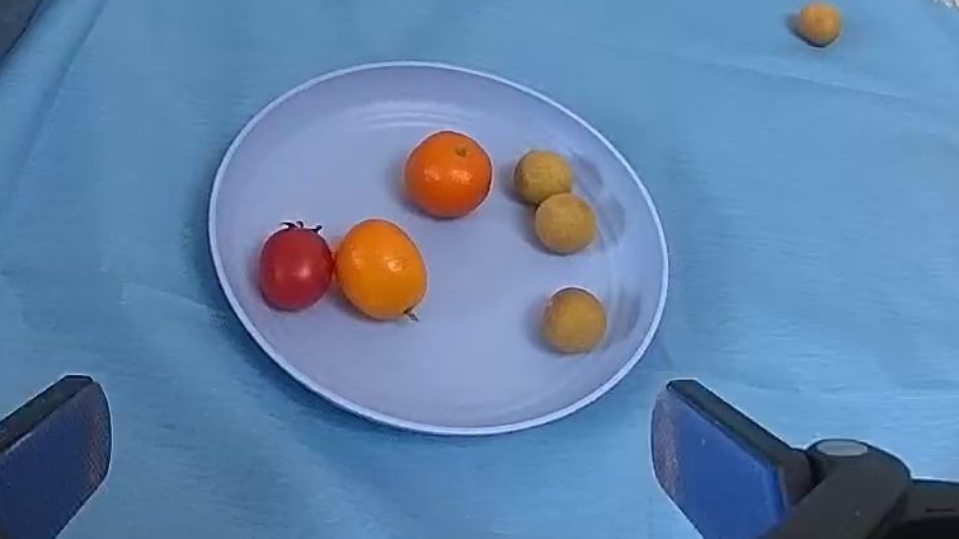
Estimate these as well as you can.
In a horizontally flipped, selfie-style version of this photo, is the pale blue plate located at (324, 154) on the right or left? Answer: right
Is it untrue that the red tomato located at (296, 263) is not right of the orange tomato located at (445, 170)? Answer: no
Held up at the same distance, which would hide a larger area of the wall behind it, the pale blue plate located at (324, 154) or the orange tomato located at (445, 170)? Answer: the pale blue plate
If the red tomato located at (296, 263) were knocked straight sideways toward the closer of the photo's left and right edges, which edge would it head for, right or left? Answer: left
